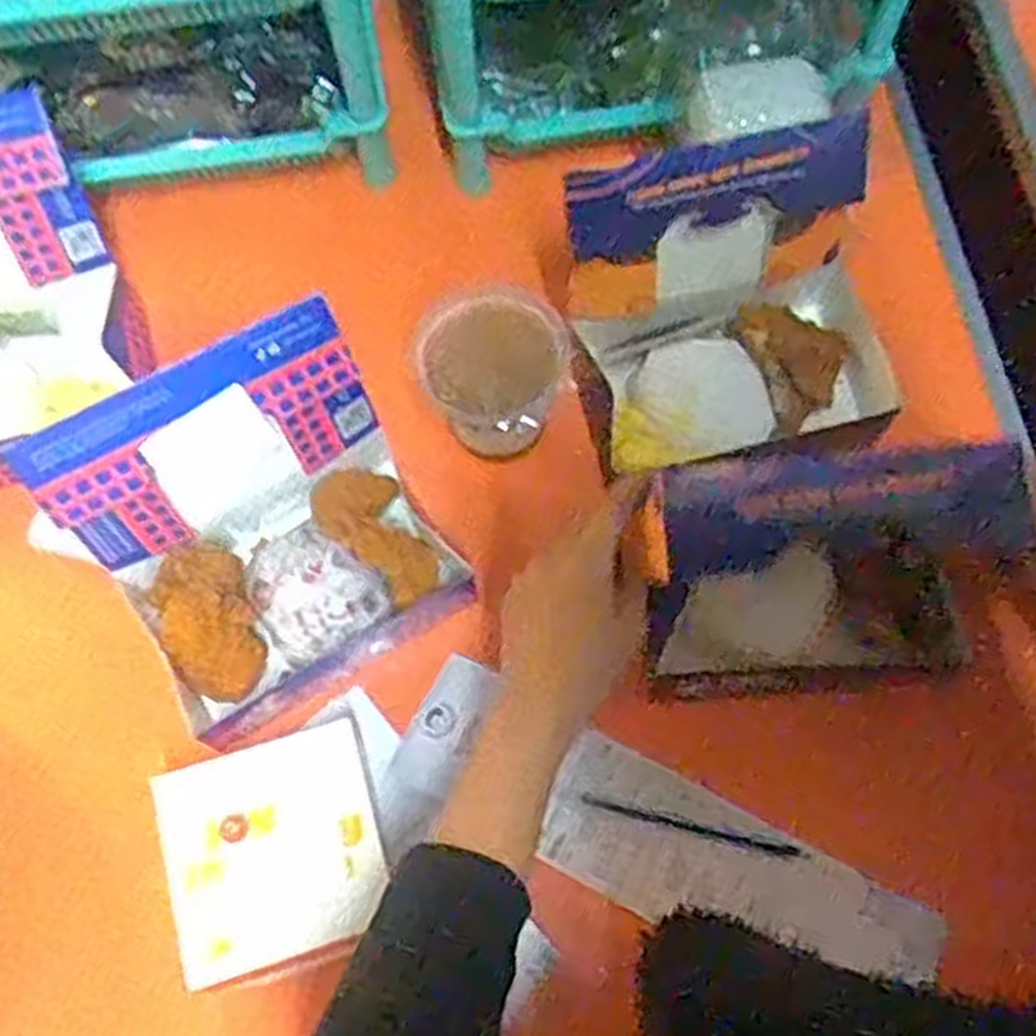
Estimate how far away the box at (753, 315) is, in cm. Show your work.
Edges: (718, 142), (755, 454)
True size across the line of sight: about 19.0 cm
Size in pixels = sqrt((755 - 718)^2 + (454 - 142)^2) = 314 px
Focal length: about 1040 px
Depth = focal length * true size / size in pixels = 1040 * 19.0 / 314 = 62.9 cm
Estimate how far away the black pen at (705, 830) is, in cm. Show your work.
Edges: (580, 799), (803, 854)
True size across the line of sight: about 13.1 cm
Size in pixels = sqrt((803 - 580)^2 + (854 - 799)^2) = 230 px
Depth = focal length * true size / size in pixels = 1040 * 13.1 / 230 = 59.2 cm
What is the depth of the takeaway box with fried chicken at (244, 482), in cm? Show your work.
Edges: (31, 545), (358, 368)
True size across the line of sight: about 20.4 cm
Size in pixels = sqrt((358 - 31)^2 + (545 - 368)^2) = 372 px
Depth = focal length * true size / size in pixels = 1040 * 20.4 / 372 = 57.0 cm
